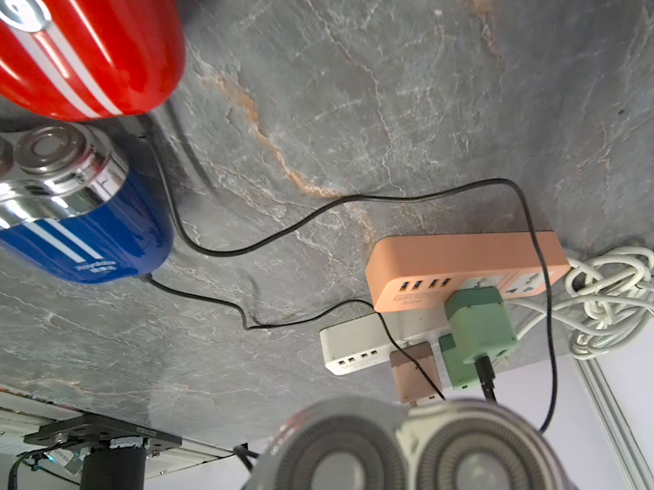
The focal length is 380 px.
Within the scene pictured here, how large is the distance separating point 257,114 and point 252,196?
49mm

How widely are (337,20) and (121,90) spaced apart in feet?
0.243

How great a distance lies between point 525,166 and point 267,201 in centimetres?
15.5

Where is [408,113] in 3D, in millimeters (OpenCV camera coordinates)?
(40, -59, 178)

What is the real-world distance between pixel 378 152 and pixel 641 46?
137 mm

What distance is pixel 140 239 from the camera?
180 millimetres

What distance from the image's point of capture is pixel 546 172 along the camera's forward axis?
0.226m

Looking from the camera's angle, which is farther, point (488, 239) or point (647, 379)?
point (647, 379)

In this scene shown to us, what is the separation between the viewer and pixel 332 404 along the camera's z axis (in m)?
0.067

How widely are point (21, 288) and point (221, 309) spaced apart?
109 mm

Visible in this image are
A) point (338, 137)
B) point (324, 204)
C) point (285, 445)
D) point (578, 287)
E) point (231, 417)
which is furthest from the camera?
point (231, 417)

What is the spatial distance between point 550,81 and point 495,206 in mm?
92

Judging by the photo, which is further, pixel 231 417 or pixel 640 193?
pixel 231 417

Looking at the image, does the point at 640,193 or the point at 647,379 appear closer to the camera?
the point at 640,193

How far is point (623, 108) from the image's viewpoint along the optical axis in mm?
191

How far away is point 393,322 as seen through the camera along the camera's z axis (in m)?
0.339

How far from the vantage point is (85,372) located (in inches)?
13.80

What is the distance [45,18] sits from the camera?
0.345 feet

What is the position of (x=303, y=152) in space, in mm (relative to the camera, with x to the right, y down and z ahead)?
(-10, -42, 191)

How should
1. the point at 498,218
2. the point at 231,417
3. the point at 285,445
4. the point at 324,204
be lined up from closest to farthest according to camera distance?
the point at 285,445 → the point at 324,204 → the point at 498,218 → the point at 231,417

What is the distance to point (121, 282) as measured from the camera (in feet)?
0.842

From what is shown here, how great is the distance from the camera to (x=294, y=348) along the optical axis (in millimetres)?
391

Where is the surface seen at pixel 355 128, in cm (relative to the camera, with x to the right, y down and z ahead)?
(1.5, -5.2, 18.3)
